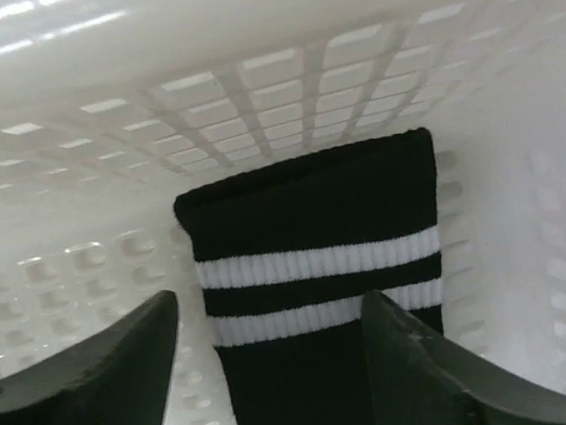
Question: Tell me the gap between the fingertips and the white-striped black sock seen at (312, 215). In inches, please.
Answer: From the fingertips, the distance to the white-striped black sock seen at (312, 215) comes to 1.2 inches.

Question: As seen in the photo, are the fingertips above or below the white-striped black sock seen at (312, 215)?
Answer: In the photo, the fingertips are below the white-striped black sock seen at (312, 215).

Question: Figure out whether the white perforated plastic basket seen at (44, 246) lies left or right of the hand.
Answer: To bring the tool in line with the white perforated plastic basket seen at (44, 246), nudge it left.

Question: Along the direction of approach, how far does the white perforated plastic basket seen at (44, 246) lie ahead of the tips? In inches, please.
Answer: The gripper's remaining advance to be level with the white perforated plastic basket seen at (44, 246) is 0.5 inches.

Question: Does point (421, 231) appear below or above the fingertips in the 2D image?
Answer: In the 2D image, point (421, 231) is above the fingertips.

